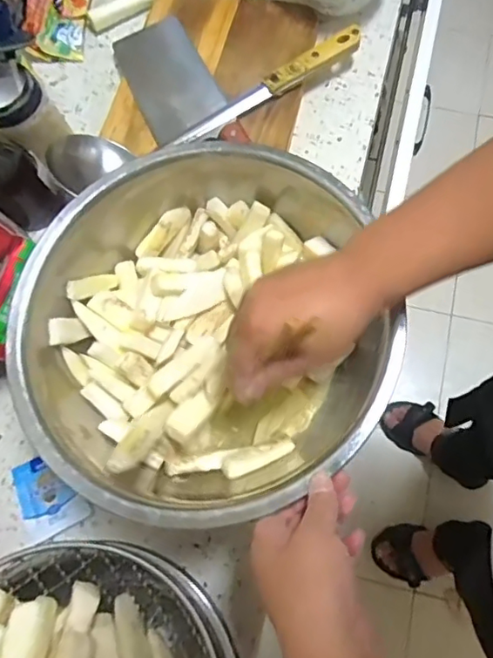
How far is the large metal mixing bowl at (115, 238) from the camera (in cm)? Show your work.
Endpoints: (7, 335), (406, 335)
True size ≈ 33.7 cm
Size in the image = 406 - 7 = 399 px
Focal length ≈ 550 px
Distance = focal length * true size / size in the image = 550 * 33.7 / 399 = 46.5 cm
